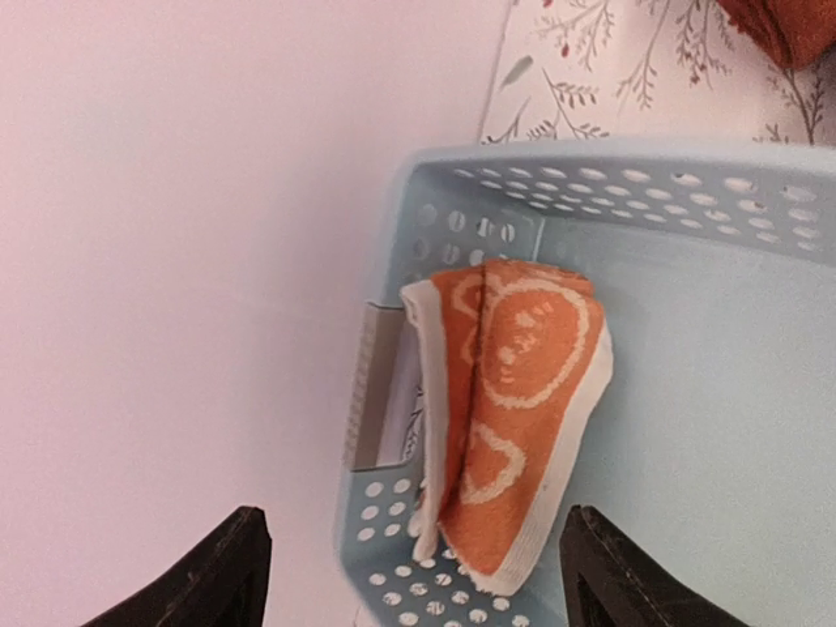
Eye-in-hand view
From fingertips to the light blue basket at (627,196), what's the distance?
Estimated at 0.117 meters.
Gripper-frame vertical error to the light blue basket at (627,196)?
The gripper should go 0.064 meters up.
